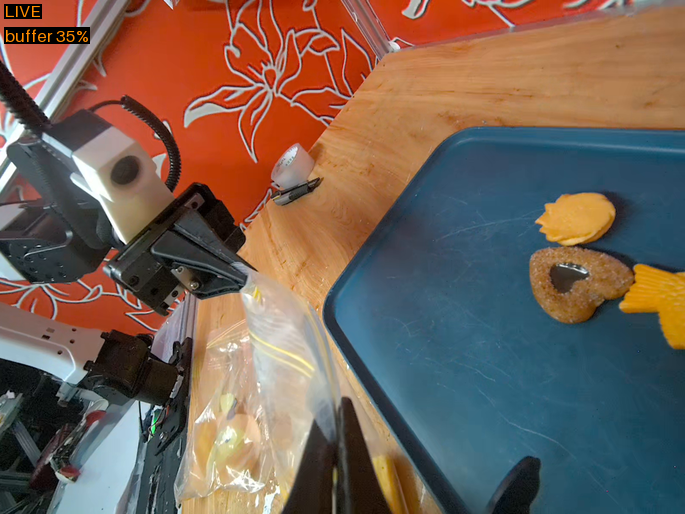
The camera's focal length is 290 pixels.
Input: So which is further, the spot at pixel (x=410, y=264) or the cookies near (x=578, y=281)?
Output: The spot at pixel (x=410, y=264) is the farther one.
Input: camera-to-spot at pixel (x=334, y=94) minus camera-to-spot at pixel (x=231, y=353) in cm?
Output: 24.8 cm.
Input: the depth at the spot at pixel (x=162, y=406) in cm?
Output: 50.6 cm, roughly.
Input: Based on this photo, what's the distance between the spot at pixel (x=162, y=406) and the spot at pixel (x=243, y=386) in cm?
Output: Around 22.6 cm.
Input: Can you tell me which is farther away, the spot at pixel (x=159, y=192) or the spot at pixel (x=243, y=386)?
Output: The more distant is the spot at pixel (x=243, y=386).
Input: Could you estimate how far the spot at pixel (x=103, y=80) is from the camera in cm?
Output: 53.8 cm or so.
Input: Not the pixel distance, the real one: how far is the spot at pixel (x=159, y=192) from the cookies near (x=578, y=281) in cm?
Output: My estimate is 30.7 cm.
